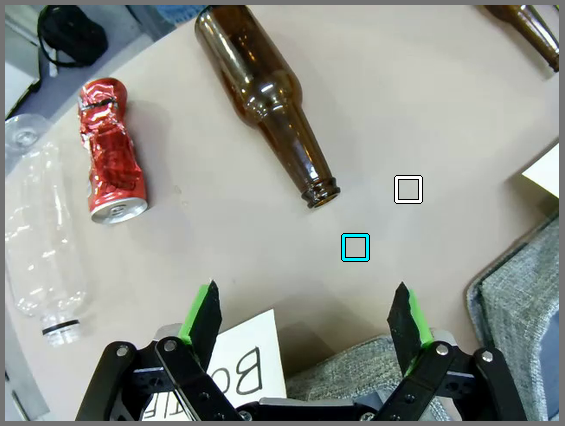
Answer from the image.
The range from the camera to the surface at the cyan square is 9.7 inches.
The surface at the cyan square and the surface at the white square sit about 2.6 inches from each other.
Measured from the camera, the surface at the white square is 9.5 inches away.
